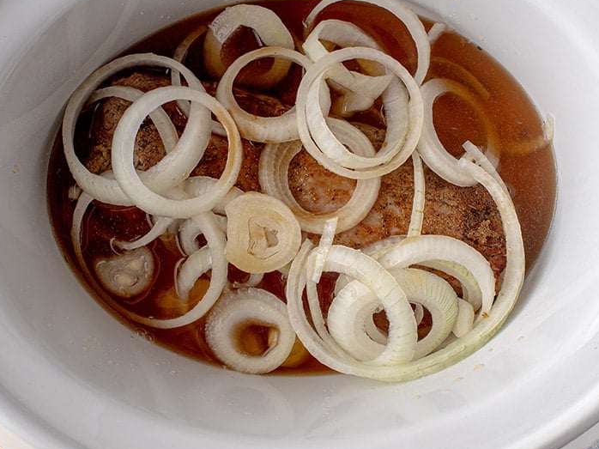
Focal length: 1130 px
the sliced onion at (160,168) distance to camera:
19.4 inches
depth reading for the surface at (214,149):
19.8 inches
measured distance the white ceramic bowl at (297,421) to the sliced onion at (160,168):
4.9 inches
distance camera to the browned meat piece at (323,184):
20.1 inches
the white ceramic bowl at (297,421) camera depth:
18.5 inches
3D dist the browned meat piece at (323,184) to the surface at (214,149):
2.0 inches
